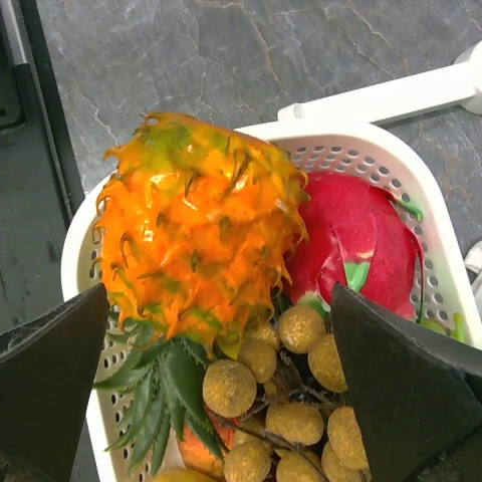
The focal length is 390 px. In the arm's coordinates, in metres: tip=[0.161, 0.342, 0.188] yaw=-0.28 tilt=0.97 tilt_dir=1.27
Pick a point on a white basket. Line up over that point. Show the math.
White basket: pixel (355, 151)
Where the gripper would land: (217, 295)
Offset right in the image ≈ 0.091 m
Offset up in the image ≈ 0.089 m
Image right, in the arm's axes = (cos(yaw), sin(yaw)) = (cos(-0.28), sin(-0.28)) = (0.961, -0.276)
Image up, in the arm's axes = (-sin(yaw), cos(yaw)) = (0.276, 0.961)
Move = offset right × image right + offset up × image up = 0.091 × (0.961, -0.276) + 0.089 × (0.276, 0.961) = (0.112, 0.060) m
Goal = tip + move = (0.161, 0.342) + (0.112, 0.060) = (0.273, 0.402) m
Distance to move = √(0.112² + 0.060²) = 0.127 m
Lined up before the move (within 0.02 m)? 0.127 ≥ 0.02, so no
